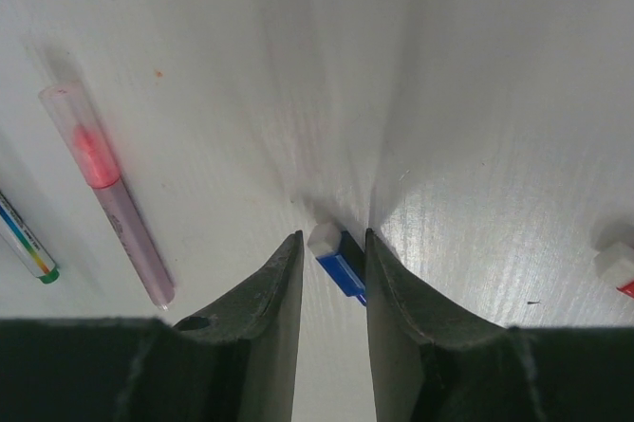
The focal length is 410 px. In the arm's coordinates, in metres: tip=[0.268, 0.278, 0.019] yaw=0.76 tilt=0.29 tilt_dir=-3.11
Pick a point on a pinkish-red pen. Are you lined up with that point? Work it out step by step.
Pinkish-red pen: at (65, 101)
Spot straight below the gripper: (335, 237)
Gap right in the image ≈ -0.095 m
Gap up in the image ≈ 0.044 m
Image right, in the arm's axes = (cos(yaw), sin(yaw)) = (cos(0.76), sin(0.76)) = (0.725, 0.689)
Image up, in the arm's axes = (-sin(yaw), cos(yaw)) = (-0.689, 0.725)
Move = gap right × image right + gap up × image up = -0.095 × (0.725, 0.689) + 0.044 × (-0.689, 0.725) = (-0.099, -0.034) m
Goal = tip + move = (0.268, 0.278) + (-0.099, -0.034) = (0.169, 0.244) m
Length of the move = √((-0.099)² + (-0.034)²) = 0.105 m
Lined up (within 0.02 m)? 0.105 ≥ 0.02, so no
